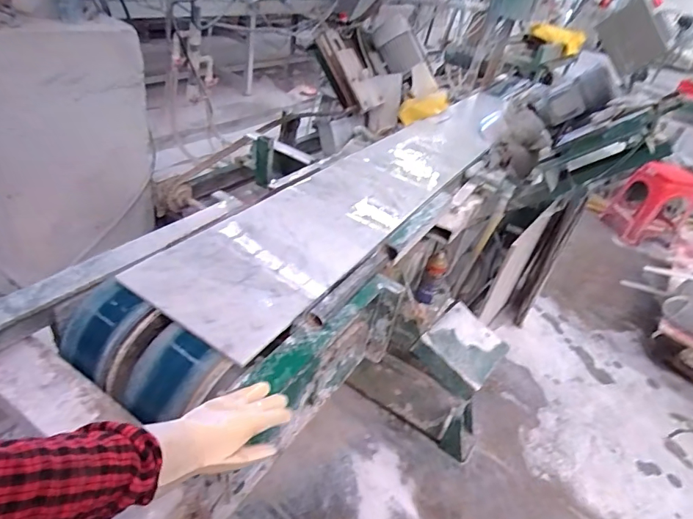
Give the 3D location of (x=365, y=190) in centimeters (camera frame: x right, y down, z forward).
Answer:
(5.2, -19.2, 119.2)

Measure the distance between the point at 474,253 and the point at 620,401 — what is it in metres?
0.873

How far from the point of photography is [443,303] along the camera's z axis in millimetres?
1441

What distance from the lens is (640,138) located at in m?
1.250

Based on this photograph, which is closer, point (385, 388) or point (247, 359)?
point (247, 359)

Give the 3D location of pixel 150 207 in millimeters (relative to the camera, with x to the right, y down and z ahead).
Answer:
(-754, -199, 1658)

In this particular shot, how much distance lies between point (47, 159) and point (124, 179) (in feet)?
0.882

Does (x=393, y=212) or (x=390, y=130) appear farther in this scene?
(x=390, y=130)

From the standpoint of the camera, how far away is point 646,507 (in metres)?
1.417

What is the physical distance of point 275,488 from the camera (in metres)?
1.236

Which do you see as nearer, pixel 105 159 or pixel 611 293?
pixel 105 159

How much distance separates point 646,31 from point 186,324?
4.485ft

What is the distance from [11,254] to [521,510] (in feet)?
6.187

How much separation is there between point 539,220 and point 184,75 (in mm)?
1861

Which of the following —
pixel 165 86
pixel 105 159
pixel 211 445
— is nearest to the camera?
pixel 211 445

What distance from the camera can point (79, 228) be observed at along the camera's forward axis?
1.436 metres

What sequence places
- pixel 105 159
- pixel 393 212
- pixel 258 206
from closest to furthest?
pixel 258 206 → pixel 393 212 → pixel 105 159

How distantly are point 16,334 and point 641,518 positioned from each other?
70.30 inches

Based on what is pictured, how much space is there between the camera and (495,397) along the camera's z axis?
1.677m

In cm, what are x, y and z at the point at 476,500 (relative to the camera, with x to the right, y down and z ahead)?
(40.0, 74.5, 133.4)

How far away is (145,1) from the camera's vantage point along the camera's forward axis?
1697 mm

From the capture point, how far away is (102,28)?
1227mm

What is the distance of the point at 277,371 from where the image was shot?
0.709m
